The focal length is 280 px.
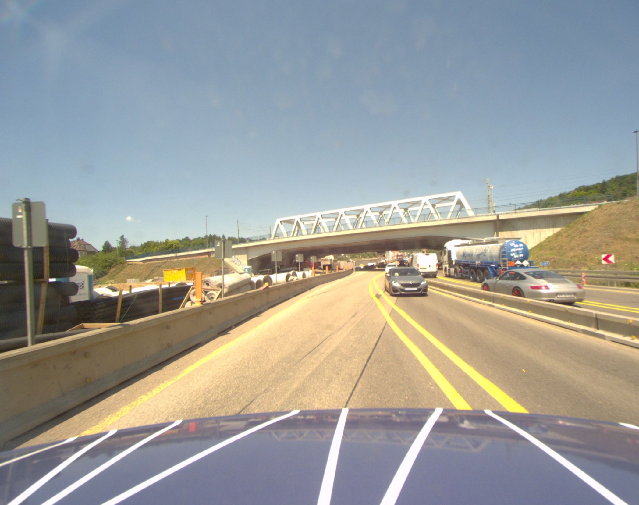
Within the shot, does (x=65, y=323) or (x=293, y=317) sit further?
(x=293, y=317)

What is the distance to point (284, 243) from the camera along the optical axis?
59.6 metres

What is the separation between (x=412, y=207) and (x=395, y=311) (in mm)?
66258

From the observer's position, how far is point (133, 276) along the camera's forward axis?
70893mm

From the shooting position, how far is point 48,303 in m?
6.90

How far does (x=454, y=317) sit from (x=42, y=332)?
1058 cm

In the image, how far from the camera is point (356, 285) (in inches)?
866

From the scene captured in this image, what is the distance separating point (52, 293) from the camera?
700 cm

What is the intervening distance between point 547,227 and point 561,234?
483cm

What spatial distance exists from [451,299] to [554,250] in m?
24.6

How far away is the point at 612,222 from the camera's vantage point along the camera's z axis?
25900 millimetres

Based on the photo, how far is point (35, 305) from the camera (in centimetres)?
657

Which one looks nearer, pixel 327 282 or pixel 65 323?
pixel 65 323

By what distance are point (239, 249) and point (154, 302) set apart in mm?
57856

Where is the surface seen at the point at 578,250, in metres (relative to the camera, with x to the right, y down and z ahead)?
(24.98, -0.24, 24.37)

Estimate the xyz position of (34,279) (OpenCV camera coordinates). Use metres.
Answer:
(-6.04, 0.62, 6.55)

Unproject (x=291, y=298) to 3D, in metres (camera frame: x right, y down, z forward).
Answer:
(-1.30, 2.34, 14.05)

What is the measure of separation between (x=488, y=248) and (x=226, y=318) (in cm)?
1866

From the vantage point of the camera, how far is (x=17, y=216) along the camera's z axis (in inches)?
134

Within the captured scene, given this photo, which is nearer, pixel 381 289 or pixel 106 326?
pixel 106 326

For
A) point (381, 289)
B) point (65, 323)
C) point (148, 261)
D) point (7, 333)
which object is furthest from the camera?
point (148, 261)

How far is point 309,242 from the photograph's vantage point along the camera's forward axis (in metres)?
56.2

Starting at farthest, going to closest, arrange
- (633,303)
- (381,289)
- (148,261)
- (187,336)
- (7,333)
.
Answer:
(148,261) > (381,289) > (633,303) > (7,333) > (187,336)
